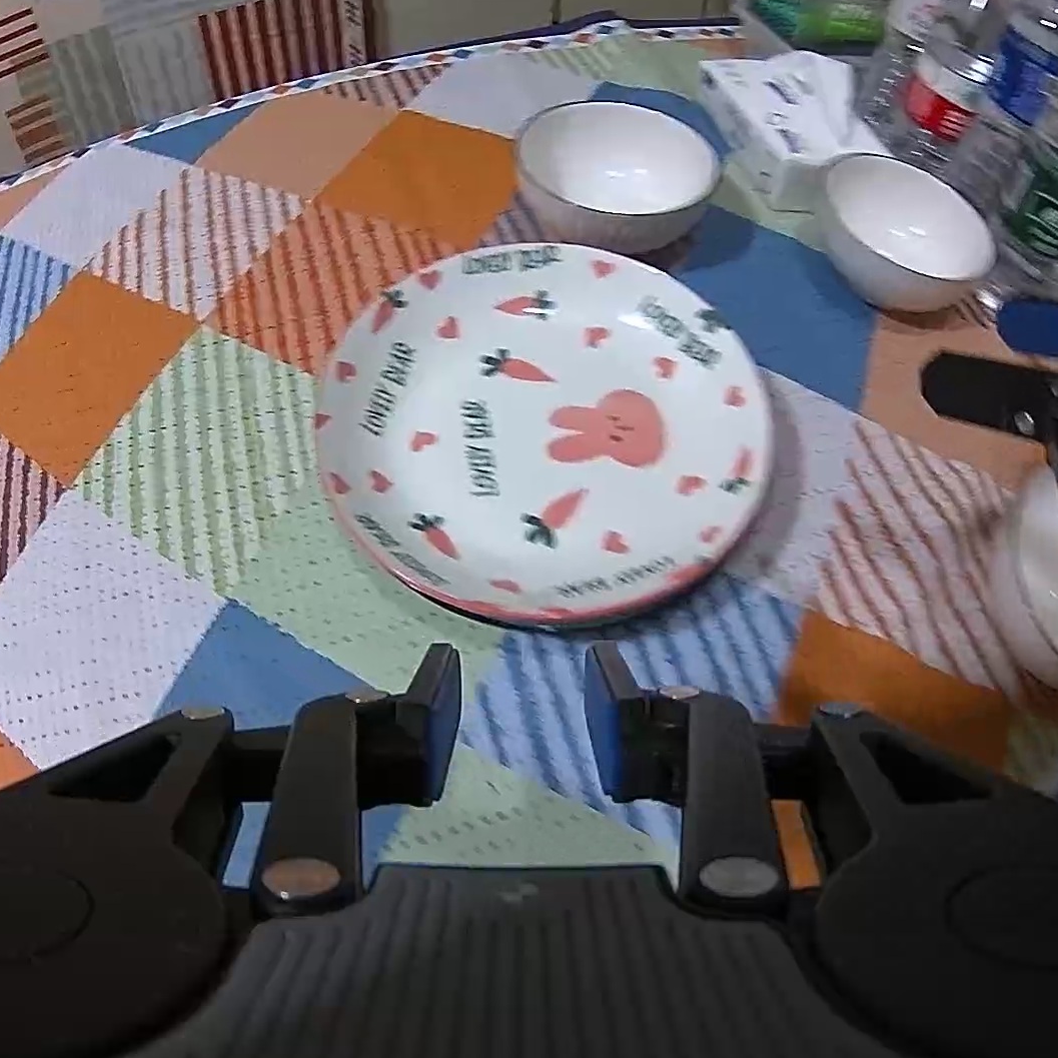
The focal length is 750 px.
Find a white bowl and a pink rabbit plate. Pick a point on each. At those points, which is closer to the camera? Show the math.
White bowl: pixel (903, 236), depth ≈ 42.4 cm
Pink rabbit plate: pixel (547, 430), depth ≈ 34.1 cm
Comparison: 34.1 < 42.4
Closer to the camera: pink rabbit plate
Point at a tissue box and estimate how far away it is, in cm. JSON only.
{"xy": [781, 110], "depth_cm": 44.0}
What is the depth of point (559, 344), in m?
0.367
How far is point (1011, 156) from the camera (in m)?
0.370
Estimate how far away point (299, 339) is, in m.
0.399
